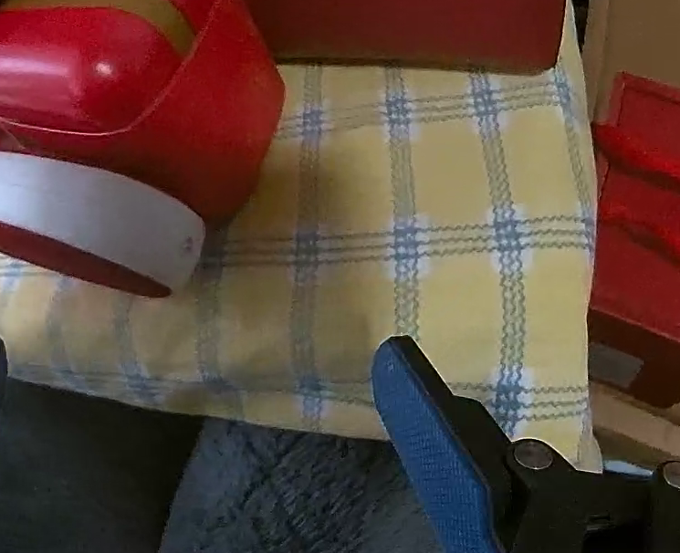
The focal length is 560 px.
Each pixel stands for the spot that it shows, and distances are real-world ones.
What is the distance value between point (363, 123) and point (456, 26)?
4.5 cm

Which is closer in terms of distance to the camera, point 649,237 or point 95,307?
point 95,307

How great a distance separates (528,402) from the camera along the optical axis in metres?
0.150

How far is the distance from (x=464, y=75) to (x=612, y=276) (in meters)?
0.108

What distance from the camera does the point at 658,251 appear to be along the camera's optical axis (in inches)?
8.47

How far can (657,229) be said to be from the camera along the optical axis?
0.708ft

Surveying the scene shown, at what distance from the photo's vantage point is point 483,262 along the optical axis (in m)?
0.155

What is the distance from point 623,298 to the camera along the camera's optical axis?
0.705 feet

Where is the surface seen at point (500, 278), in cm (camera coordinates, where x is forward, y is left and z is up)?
(15.2, -4.5, -0.2)

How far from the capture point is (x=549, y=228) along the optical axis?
0.154 meters

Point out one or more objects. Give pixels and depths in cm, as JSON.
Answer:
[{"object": "glossy red tin", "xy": [113, 64], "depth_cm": 11.7}, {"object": "disc", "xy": [68, 219], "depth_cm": 12.8}]

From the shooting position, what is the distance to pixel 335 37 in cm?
17.1

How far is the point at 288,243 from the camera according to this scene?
6.76 inches

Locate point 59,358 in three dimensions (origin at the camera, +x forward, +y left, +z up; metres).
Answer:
(0.179, 0.096, -0.031)

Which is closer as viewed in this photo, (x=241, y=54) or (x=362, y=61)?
(x=241, y=54)

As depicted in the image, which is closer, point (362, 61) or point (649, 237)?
point (362, 61)

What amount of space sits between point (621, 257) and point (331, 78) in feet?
0.466

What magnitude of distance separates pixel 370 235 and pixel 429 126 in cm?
4.1
